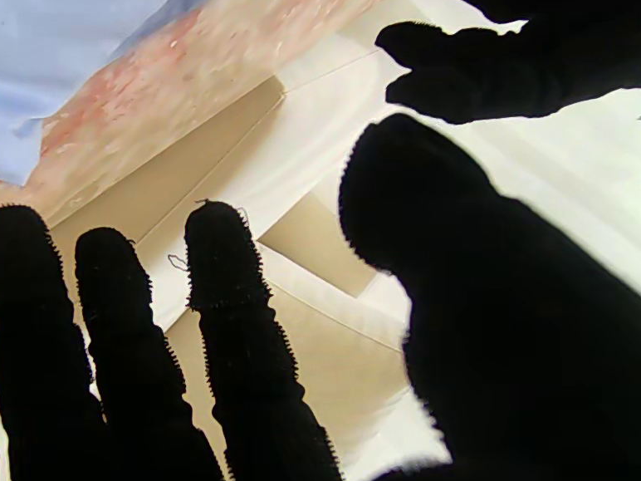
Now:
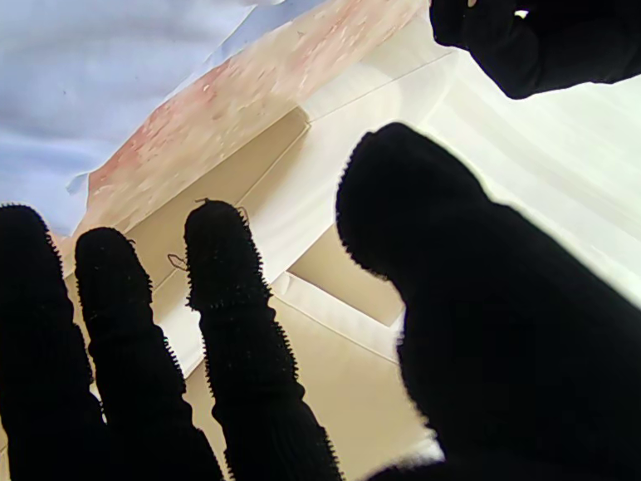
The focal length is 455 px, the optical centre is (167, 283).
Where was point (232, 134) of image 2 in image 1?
[205, 100]
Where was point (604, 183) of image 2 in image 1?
[571, 163]
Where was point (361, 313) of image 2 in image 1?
[328, 284]
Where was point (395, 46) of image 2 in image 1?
[374, 19]
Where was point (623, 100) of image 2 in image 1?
hidden
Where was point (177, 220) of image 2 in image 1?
[148, 187]
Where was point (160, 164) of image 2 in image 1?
[129, 125]
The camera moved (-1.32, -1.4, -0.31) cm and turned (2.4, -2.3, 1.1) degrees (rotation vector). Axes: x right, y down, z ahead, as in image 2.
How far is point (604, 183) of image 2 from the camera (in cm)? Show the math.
Same point in image 1: (571, 163)
Lens distortion: too large to triangulate
Estimated depth ≈ 57.5 cm
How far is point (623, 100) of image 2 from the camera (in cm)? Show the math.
Same point in image 1: hidden, so can't triangulate
Estimated depth ≈ 63.0 cm
